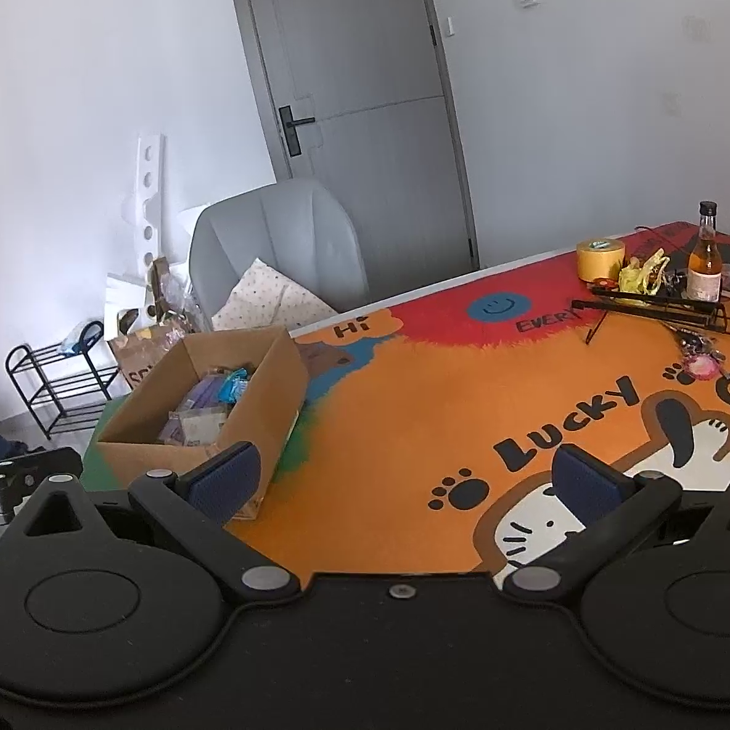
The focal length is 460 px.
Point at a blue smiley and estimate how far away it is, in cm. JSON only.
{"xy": [493, 308], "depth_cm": 66.2}
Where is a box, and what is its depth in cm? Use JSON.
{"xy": [264, 417], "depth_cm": 42.4}
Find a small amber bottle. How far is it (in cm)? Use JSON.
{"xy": [705, 258], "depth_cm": 51.7}
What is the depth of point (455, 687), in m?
0.038
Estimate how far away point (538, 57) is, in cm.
119.7
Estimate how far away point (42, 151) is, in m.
1.489
